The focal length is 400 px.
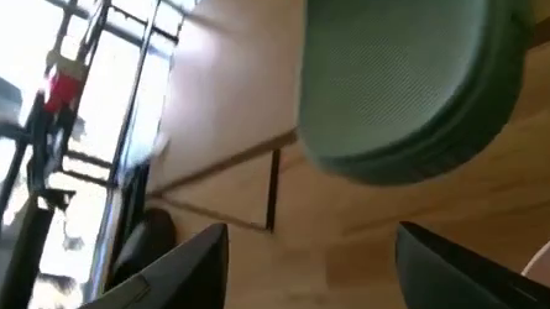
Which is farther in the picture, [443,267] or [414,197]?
[414,197]

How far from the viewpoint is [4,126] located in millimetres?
3369

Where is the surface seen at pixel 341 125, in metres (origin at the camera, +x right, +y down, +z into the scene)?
(0.024, -0.010, 0.145)

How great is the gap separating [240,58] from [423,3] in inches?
6.77

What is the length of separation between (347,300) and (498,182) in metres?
0.150

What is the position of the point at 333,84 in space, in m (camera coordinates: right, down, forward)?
(0.023, -0.027, 0.156)

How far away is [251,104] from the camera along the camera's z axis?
25.4cm

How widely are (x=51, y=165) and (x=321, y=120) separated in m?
2.617

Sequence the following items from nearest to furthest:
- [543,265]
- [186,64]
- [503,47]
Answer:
[503,47] < [543,265] < [186,64]

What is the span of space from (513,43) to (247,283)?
0.378 meters

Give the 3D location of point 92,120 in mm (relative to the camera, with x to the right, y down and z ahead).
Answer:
(-1556, -288, 3421)

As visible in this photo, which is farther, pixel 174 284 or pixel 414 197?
pixel 414 197

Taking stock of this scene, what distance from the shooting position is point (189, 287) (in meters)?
0.071

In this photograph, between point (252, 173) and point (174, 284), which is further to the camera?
point (252, 173)

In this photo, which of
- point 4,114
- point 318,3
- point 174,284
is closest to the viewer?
point 174,284

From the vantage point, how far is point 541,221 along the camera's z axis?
0.239 metres

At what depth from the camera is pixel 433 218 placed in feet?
0.968

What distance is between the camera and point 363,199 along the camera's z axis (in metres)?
0.353

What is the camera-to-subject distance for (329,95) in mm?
156

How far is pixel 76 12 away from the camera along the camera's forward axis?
12.986 feet

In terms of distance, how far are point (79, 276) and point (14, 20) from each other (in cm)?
239.8

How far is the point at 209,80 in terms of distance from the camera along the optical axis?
32.1cm

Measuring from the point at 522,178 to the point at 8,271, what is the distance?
1.029 metres
